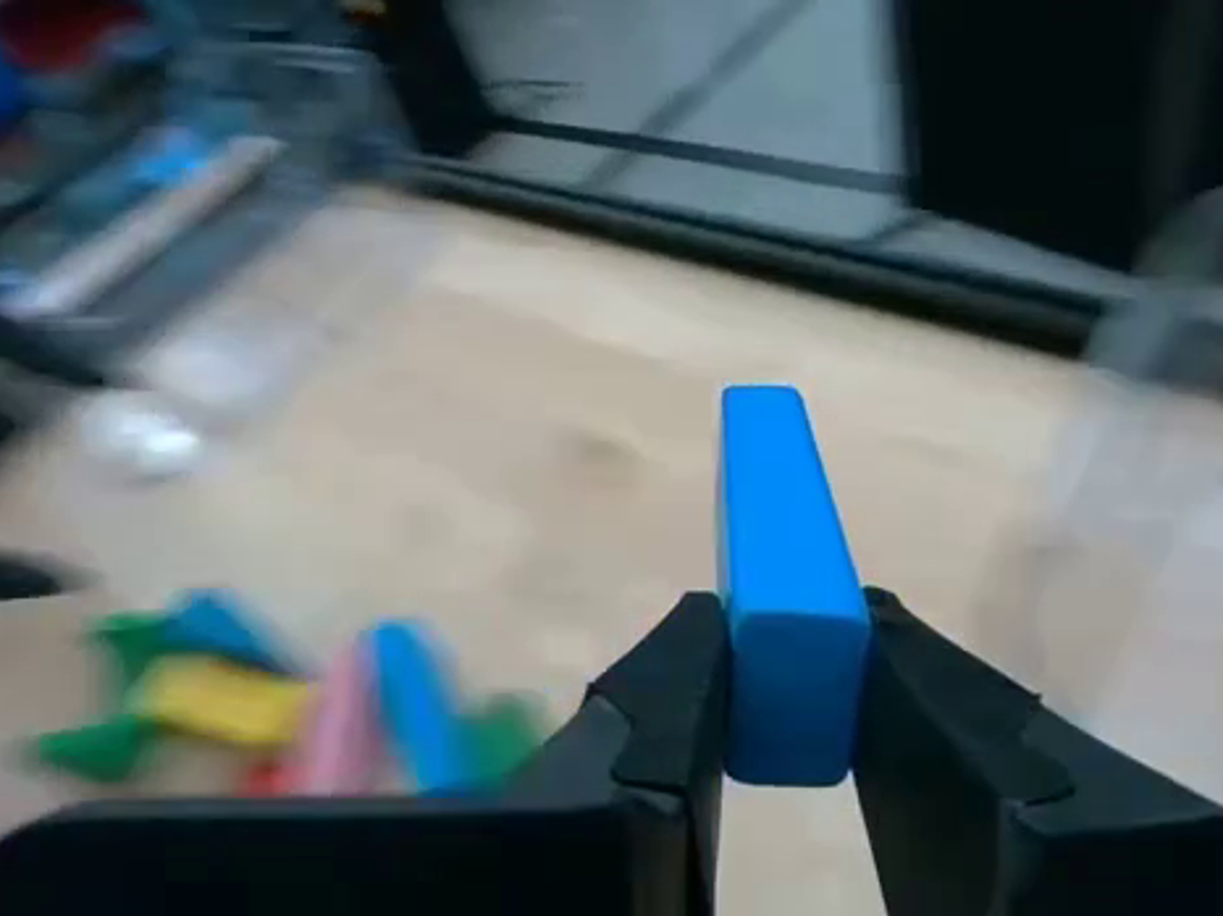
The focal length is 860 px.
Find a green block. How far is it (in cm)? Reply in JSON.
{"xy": [95, 751], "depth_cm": 31.9}
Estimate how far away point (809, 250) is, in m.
0.390
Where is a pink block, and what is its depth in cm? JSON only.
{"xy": [334, 759], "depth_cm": 29.9}
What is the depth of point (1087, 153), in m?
1.322
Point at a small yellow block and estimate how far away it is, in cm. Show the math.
Location: (206, 696)
Edge pixels: (210, 735), (230, 662)
Size in the image = √((230 - 210)² + (735 - 662)²) = 76 px
Actual size ≈ 2.8 cm
Depth = focal length × actual size / size in the image = 860 × 2.8 / 76 = 31.7 cm
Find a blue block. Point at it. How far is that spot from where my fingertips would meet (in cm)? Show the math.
Where the fingertips would meet: pixel (800, 620), depth ≈ 10.9 cm
Blue block: pixel (791, 586), depth ≈ 9.5 cm
Ahead = object depth - fingertip depth = 9.5 - 10.9 = -1.4 cm
Right of the fingertips ≈ -0.2 cm
Down from the fingertips ≈ -0.6 cm
Distance = √(ahead² + right² + down²) = √((-1.4)² + (-0.2)² + (-0.6)²) = 1.5 cm
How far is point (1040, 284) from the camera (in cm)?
33.6
